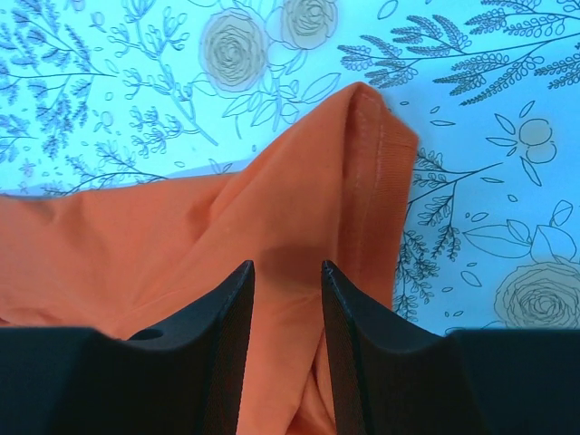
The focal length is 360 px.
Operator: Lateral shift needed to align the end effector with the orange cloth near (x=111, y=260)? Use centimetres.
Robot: 11.5cm left, more or less.
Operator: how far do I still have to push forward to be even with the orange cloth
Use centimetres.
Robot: Around 4.7cm forward.
